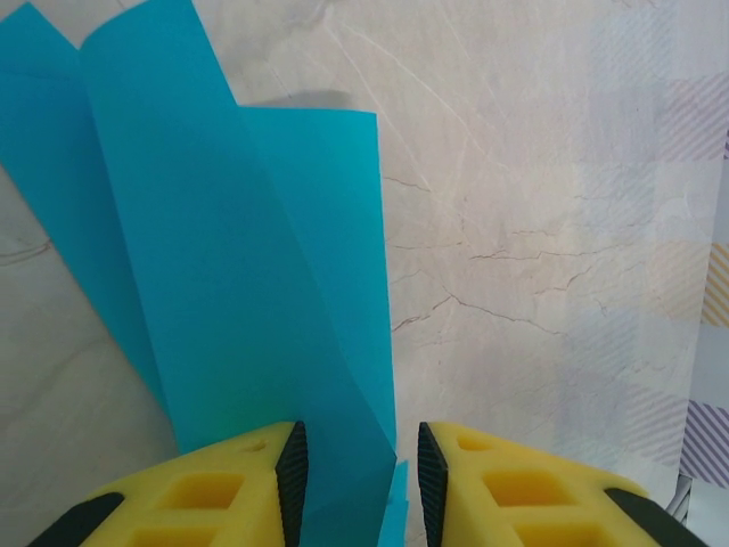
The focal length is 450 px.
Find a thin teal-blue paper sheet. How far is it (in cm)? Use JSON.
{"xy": [248, 207], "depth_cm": 8.8}
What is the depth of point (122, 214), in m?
0.077
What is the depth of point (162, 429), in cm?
8.9
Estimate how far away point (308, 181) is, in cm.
10.0
